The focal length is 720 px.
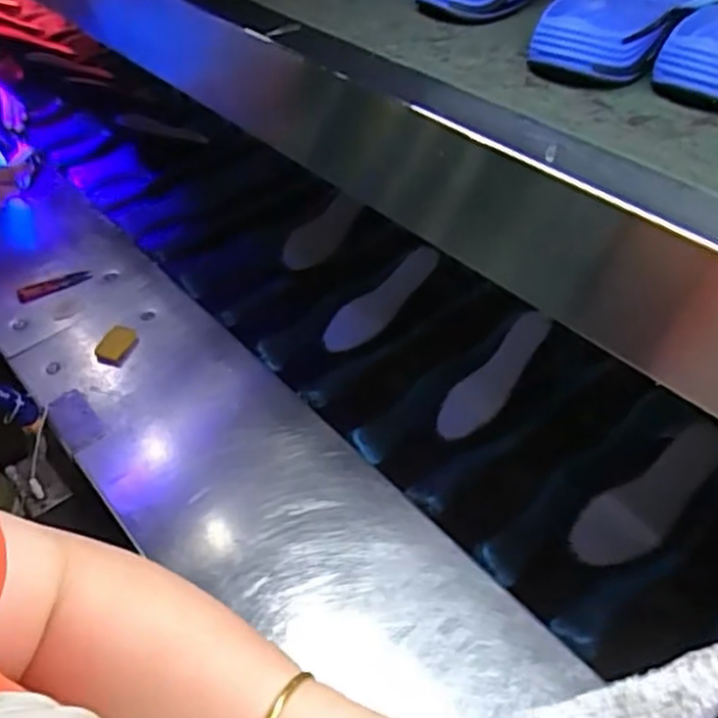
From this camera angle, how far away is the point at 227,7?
1.939 ft

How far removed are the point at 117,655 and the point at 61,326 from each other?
2.342 feet

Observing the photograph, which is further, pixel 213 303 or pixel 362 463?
pixel 213 303

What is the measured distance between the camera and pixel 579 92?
0.47 metres

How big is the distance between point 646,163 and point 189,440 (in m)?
0.58

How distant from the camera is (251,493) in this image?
29.73 inches

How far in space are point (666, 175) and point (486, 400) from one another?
49.7cm

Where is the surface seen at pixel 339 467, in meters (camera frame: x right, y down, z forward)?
(-0.023, 0.115, 0.778)

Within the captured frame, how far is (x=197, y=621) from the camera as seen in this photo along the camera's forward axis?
1.090 ft

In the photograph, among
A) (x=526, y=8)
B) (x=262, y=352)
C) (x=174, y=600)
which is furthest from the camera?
(x=262, y=352)

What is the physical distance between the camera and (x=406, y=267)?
1.00 meters

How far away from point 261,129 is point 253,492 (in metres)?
0.37

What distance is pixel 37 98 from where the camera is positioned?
4.773 ft

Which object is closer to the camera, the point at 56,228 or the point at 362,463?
the point at 362,463

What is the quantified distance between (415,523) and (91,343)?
467 millimetres

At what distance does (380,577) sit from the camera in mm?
690

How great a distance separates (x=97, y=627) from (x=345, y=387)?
633 millimetres

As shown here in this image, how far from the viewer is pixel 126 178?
4.031ft

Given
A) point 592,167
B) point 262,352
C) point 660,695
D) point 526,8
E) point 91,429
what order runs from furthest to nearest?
point 262,352 → point 91,429 → point 526,8 → point 592,167 → point 660,695

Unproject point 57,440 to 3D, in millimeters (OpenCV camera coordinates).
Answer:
(-350, 94, 815)

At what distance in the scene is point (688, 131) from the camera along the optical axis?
435 millimetres

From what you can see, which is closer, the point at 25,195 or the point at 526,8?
the point at 526,8

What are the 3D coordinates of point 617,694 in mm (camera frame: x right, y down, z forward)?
(89, 116, 268)
